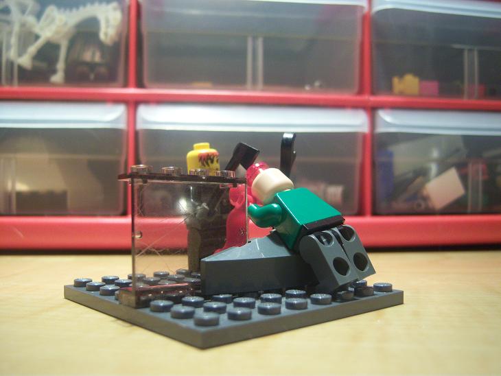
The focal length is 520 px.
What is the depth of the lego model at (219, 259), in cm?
13.8
